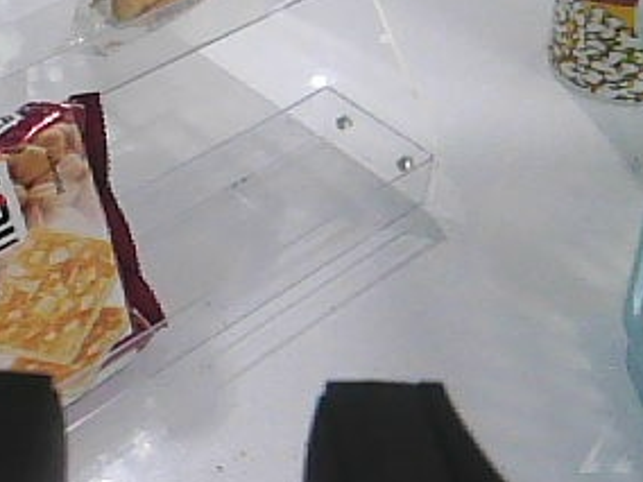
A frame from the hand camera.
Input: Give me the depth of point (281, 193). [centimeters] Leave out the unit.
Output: 58.7
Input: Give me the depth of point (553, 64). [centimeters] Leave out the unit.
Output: 68.1
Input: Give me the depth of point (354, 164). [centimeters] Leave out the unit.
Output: 60.8
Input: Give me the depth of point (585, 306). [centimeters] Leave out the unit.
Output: 54.7
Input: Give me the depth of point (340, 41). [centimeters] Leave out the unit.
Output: 69.0
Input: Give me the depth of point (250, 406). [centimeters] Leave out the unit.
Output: 48.7
